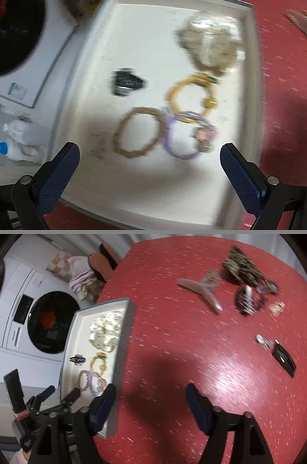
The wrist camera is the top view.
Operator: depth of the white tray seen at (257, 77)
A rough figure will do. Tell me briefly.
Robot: Roughly 160 millimeters from the viewpoint.
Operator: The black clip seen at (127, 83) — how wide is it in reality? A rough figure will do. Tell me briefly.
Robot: Just about 38 millimeters.
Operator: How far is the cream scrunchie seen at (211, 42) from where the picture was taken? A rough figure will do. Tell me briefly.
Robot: Roughly 163 millimeters.
